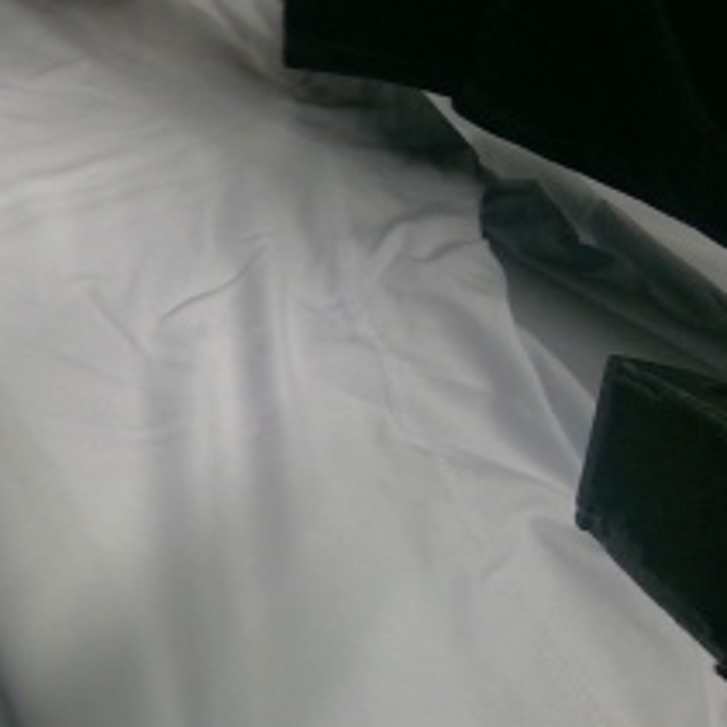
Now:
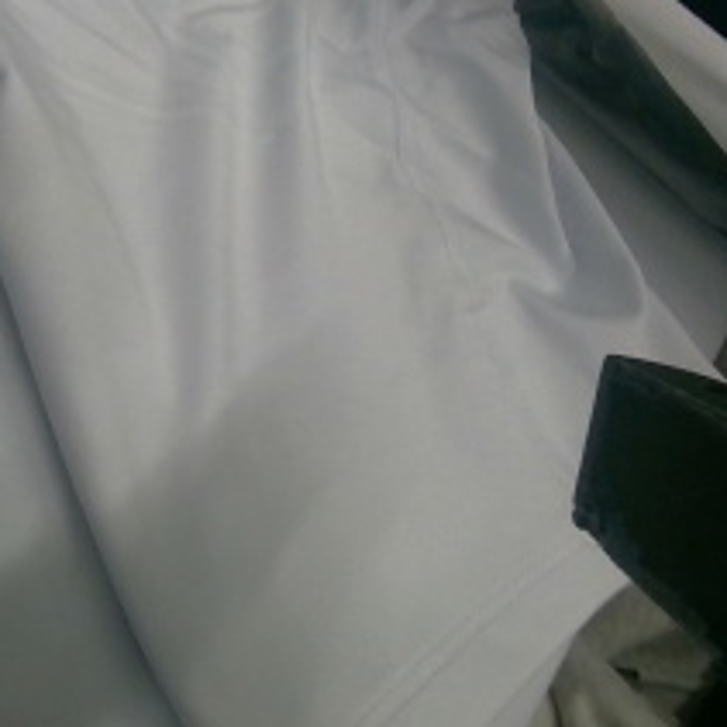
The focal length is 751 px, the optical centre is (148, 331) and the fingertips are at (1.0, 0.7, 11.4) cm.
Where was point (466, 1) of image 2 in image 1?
[433, 235]
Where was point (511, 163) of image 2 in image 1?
[509, 394]
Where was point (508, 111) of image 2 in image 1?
[495, 347]
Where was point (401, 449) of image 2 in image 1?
out of view
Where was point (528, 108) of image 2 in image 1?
[514, 343]
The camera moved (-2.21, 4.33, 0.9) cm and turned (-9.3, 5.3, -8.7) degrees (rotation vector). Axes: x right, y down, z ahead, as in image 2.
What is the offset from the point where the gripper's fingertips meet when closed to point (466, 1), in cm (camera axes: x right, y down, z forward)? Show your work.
Same point in image 1: (433, 235)
Lens distortion: small
With the camera's turn undone = (433, 235) rotated by (9.3, -5.3, 8.7) degrees = (384, 153)
Disparity in y = 153 − 1 = 152 px
Pixels from centre = 153 − 331 = -178 px
Depth = (focal length × move down − pixels from centre × move ahead) ÷ disparity = (751 × 4.33 − (-178) × 0.9) ÷ 152 = (3251.83 − (-160.2)) ÷ 152 = 3412.03 ÷ 152 = 22.4 cm
Right of the camera = (x − centre x) × depth ÷ focal length = (466 − 148) × 22.4 ÷ 751 = 9.5 cm
Down from the camera = (y − centre y) × depth ÷ focal length = (1 − 331) × 22.4 ÷ 751 = -9.8 cm
From the fingertips = (right, down, depth) − fingertips = (9.5, -9.8, 22.4) − (1.0, 0.7, 11.4) = (8.5, -10.5, 11.0) cm
Between the fingers? no
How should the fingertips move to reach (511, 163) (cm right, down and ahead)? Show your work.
Same point in image 1: (509, 394)
Lens distortion: small
With the camera's turn undone = (509, 394) rotated by (9.3, -5.3, 8.7) degrees = (421, 319)
Disparity in y = 319 − 163 = 156 px
Pixels from centre = 319 − 331 = -12 px
Depth = (focal length × move down − pixels from centre × move ahead) ÷ disparity = (751 × 4.33 − (-12) × 0.9) ÷ 156 = (3251.83 − (-10.8)) ÷ 156 = 3262.63 ÷ 156 = 20.9 cm
Right of the camera = (x − centre x) × depth ÷ focal length = (511 − 148) × 20.9 ÷ 751 = 10.1 cm
Down from the camera = (y − centre y) × depth ÷ focal length = (163 − 331) × 20.9 ÷ 751 = -4.7 cm
From the fingertips = (right, down, depth) − fingertips = (10.1, -4.7, 20.9) − (1.0, 0.7, 11.4) = (9.1, -5.4, 9.5) cm
Between the fingers? no
